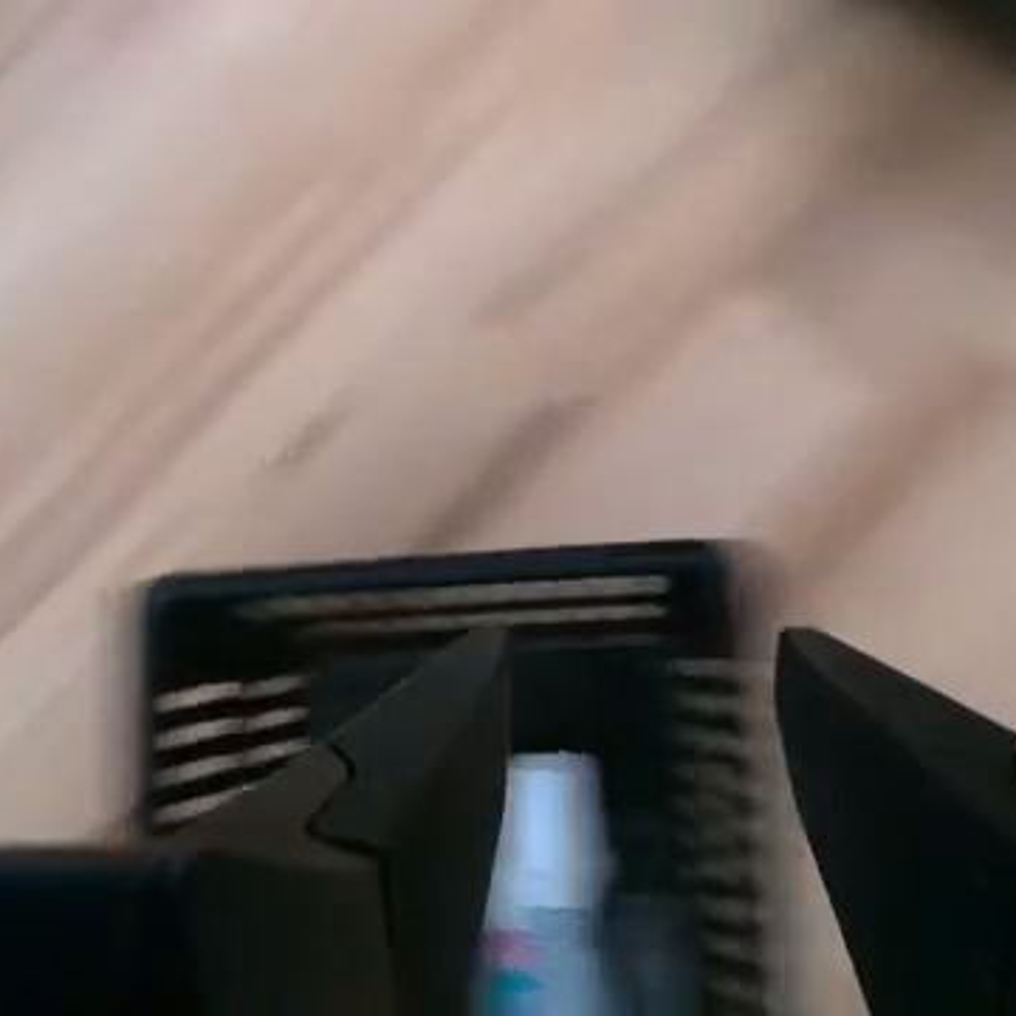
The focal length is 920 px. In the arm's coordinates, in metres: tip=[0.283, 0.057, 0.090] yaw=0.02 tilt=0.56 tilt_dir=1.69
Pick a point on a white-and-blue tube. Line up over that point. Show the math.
White-and-blue tube: pixel (557, 819)
Spot straight below the gripper: (643, 687)
Gap right in the picture ≈ -0.017 m
Gap up in the picture ≈ -0.025 m
Picture right, in the arm's axes = (cos(yaw), sin(yaw)) = (cos(0.02), sin(0.02)) = (1.000, 0.020)
Picture up, in the arm's axes = (-sin(yaw), cos(yaw)) = (-0.020, 1.000)
Move = gap right * picture right + gap up * picture up = -0.017 * (1.000, 0.020) + (-0.025) * (-0.020, 1.000) = (-0.017, -0.025) m
Goal = tip + move = (0.283, 0.057) + (-0.017, -0.025) = (0.266, 0.032) m
Length of the move = sqrt((-0.017)^2 + (-0.025)^2) = 0.030 m
Lined up already (within 0.02 m)? 0.030 >= 0.02, so no
